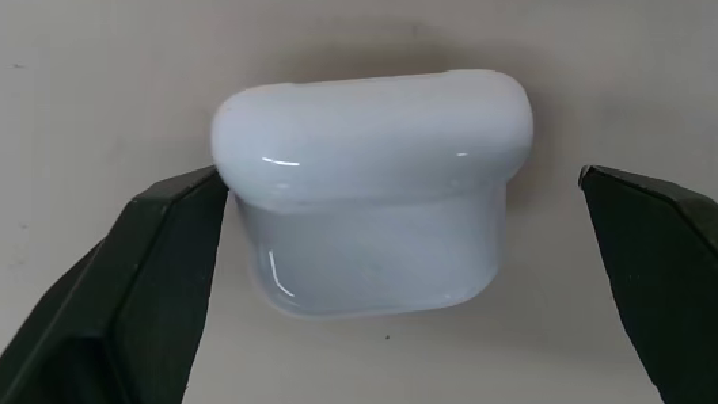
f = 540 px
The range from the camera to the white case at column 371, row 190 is 8.3 centimetres.
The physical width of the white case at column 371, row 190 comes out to 4.5 centimetres.
